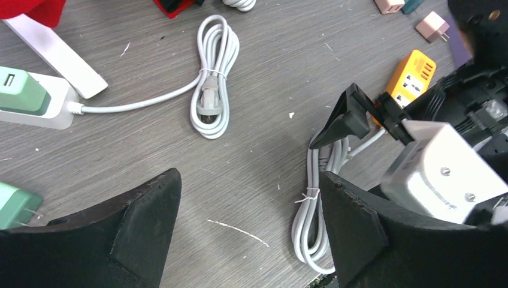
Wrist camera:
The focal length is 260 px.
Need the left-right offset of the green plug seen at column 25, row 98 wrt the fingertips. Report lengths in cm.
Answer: left 20.4 cm
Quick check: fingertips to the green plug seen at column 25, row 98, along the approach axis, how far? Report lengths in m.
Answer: 0.099 m
